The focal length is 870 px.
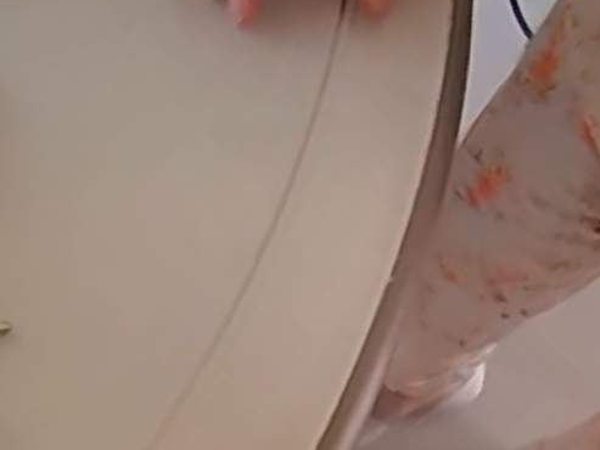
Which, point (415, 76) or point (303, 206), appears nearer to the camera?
point (303, 206)

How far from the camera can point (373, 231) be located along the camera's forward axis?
0.32 meters

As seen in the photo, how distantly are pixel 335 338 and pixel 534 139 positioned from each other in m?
0.32

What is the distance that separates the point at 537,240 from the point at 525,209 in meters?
0.03

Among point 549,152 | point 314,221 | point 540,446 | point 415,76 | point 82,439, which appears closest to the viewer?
point 82,439

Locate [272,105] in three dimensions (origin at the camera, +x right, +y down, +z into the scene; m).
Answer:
(-0.013, -0.046, 0.347)

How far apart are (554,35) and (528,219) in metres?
0.12

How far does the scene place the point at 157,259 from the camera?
0.30 metres

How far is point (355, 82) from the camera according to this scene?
1.162 feet

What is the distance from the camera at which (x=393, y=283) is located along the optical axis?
0.31 metres

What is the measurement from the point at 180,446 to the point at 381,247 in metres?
0.10

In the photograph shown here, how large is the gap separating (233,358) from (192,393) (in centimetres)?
1.8

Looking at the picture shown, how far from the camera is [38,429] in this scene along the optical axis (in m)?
0.25

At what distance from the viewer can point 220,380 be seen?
275 mm

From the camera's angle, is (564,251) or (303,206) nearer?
(303,206)

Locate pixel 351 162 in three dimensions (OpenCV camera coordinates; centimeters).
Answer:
(1.7, -2.2, 33.1)

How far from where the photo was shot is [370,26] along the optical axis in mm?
372

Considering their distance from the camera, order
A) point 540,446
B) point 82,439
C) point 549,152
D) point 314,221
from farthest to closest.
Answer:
point 540,446 → point 549,152 → point 314,221 → point 82,439

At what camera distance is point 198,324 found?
287mm

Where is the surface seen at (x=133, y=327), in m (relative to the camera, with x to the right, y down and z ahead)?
(-0.056, 0.034, 0.283)

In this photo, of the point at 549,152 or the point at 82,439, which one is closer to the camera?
the point at 82,439

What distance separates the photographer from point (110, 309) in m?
0.29

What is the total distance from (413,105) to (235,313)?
115mm
